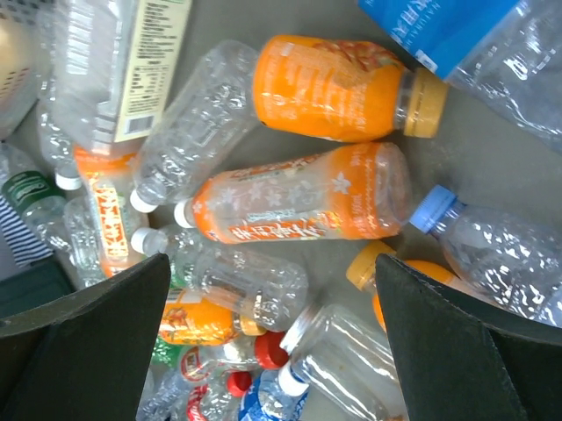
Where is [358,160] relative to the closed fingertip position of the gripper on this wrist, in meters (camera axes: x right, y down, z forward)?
(0.052, -0.053, 0.065)

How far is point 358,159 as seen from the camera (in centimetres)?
21.5

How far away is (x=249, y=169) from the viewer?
28.7 cm

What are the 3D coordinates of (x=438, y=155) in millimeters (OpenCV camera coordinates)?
(108, -39, 234)

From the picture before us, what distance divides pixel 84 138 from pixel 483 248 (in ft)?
1.093

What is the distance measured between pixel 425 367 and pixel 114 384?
90mm

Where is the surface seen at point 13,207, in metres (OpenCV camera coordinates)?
(-0.392, -0.009, 0.499)

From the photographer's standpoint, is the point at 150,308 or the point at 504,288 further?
the point at 504,288

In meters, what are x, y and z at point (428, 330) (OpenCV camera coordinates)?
(0.042, 0.033, 0.097)

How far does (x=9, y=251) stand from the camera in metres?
0.737

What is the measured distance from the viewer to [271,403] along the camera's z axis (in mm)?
345

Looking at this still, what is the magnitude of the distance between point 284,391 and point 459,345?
294mm

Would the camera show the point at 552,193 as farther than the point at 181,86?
No

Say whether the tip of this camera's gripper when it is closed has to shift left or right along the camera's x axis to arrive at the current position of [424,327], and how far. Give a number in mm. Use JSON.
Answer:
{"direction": "right", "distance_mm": 46}

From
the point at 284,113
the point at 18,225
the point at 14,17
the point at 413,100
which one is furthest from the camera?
the point at 18,225

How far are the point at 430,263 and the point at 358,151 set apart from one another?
101 mm

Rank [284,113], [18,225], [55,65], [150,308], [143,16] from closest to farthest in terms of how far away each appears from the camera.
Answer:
1. [150,308]
2. [284,113]
3. [143,16]
4. [55,65]
5. [18,225]

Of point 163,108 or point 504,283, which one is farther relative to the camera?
point 163,108

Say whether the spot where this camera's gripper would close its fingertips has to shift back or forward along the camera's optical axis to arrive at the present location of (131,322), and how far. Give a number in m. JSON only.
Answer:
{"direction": "back", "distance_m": 0.040}

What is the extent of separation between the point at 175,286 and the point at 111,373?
30.8cm

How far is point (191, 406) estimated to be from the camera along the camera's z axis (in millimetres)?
445

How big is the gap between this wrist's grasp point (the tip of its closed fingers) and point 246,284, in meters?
0.163

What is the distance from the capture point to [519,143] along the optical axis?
0.208m

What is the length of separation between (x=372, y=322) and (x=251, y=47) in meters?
0.259

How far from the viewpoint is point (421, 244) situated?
263mm

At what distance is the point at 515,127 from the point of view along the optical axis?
0.676ft

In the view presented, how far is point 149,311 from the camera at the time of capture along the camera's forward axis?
0.125 metres
